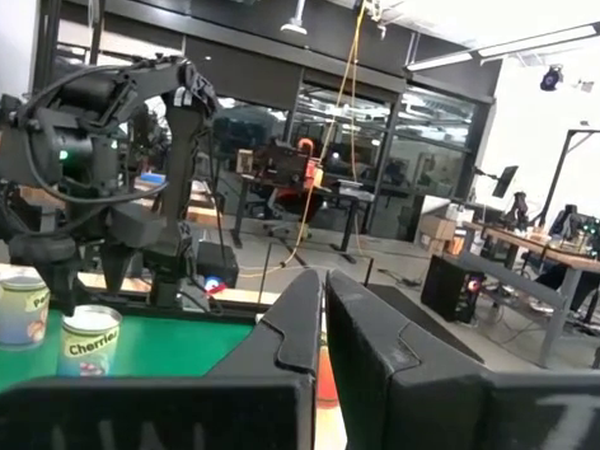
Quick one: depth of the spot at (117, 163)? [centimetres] 46.6cm
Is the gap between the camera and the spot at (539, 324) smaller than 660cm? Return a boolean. true
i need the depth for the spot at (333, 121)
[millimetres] 4884mm
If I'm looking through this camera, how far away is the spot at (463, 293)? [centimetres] 340.9cm
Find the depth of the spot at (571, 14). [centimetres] 329.1cm
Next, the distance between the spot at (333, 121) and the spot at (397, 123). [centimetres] 80.8cm
